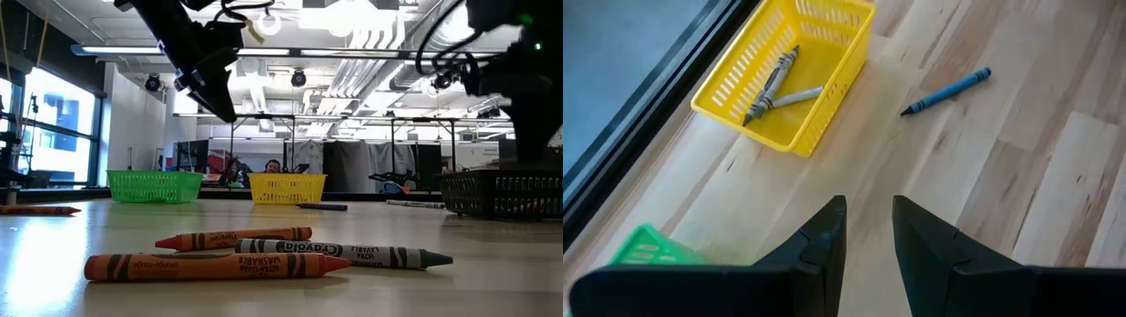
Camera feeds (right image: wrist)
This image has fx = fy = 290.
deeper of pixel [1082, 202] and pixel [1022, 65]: Pixel [1022, 65].
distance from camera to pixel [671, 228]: 0.275 m.
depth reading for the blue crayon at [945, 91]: 0.262 m.
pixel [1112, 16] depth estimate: 0.262 m.
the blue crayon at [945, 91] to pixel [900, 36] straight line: 0.084 m.
